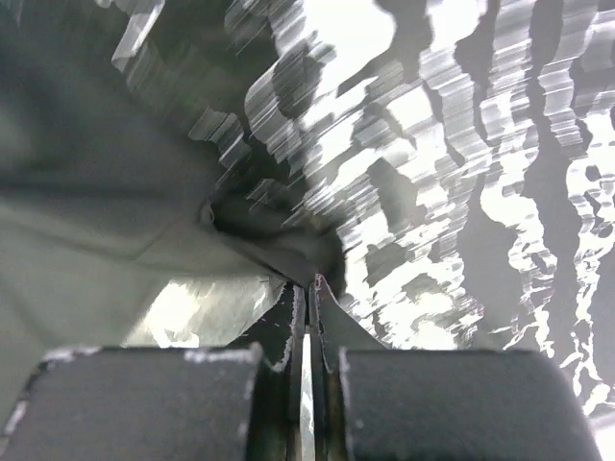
greater camera distance (the point at (439, 341), the point at (434, 17)): the point at (439, 341)
camera proximity the point at (529, 138) vs the point at (75, 52): the point at (75, 52)
farthest of the point at (571, 367) and the point at (381, 64): the point at (571, 367)
